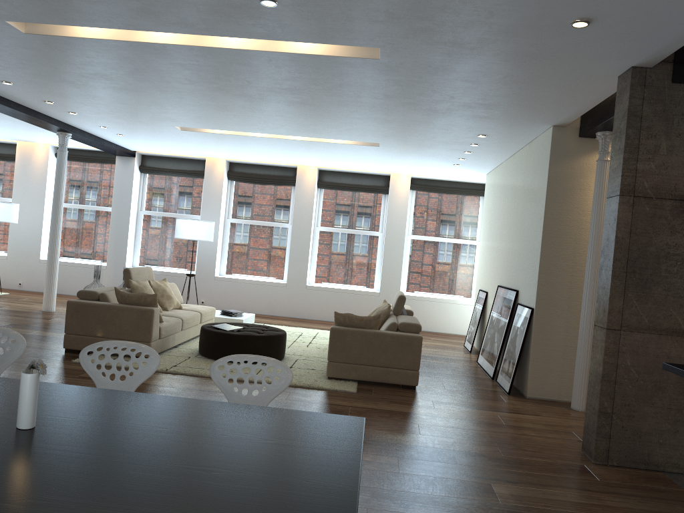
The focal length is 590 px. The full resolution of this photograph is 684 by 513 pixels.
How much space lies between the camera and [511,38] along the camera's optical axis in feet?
13.5

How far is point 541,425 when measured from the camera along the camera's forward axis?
5.41 metres

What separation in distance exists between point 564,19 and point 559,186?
3016 millimetres

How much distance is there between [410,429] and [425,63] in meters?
3.00

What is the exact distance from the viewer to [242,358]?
3090mm

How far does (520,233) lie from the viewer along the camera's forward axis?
753cm

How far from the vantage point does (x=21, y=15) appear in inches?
180

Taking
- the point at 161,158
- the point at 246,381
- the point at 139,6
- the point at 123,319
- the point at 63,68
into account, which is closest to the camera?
the point at 246,381

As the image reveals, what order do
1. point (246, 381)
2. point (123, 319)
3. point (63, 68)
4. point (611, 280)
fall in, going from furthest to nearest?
point (123, 319)
point (63, 68)
point (611, 280)
point (246, 381)

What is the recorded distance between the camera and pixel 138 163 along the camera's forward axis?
1206 centimetres

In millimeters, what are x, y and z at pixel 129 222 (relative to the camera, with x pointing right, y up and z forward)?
(-4272, 677, 11894)

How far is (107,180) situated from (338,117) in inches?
280

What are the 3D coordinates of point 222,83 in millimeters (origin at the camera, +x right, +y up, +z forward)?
(-1205, 1752, 5989)

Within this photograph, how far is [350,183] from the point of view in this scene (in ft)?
39.0

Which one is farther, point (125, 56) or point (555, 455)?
point (125, 56)

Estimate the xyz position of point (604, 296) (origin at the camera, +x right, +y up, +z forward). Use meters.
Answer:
(2.01, -0.31, 4.55)

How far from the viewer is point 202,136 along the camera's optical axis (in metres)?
9.28

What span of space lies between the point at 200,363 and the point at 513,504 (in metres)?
4.03

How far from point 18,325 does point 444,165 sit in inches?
270

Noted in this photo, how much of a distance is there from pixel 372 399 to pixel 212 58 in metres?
3.50

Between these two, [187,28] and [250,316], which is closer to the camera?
[187,28]

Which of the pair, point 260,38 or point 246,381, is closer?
point 246,381

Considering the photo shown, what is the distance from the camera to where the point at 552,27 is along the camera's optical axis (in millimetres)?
3846
